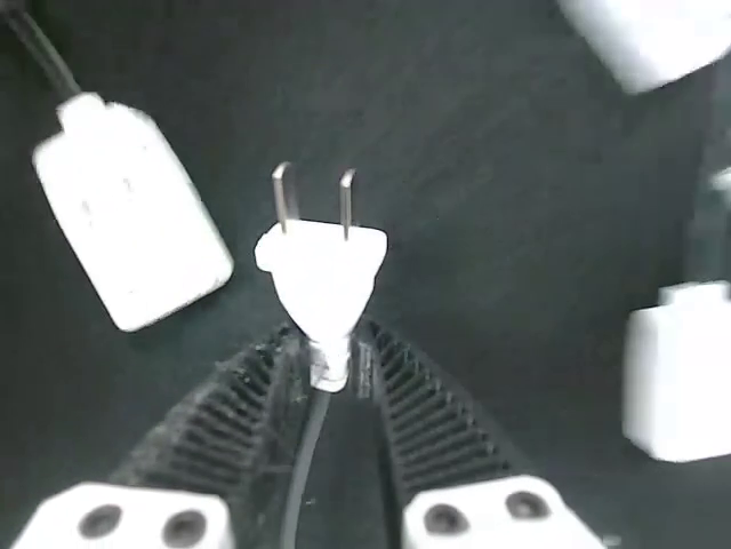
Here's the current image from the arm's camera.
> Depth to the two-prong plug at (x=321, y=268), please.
Looking through the camera, the two-prong plug at (x=321, y=268) is about 11.1 cm away.
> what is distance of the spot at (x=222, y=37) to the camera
The camera is separated from the spot at (x=222, y=37) by 14.7 cm.
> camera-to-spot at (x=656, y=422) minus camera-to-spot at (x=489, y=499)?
How much farther the spot at (x=656, y=422) is than the spot at (x=489, y=499) from the camera: 9.5 cm.
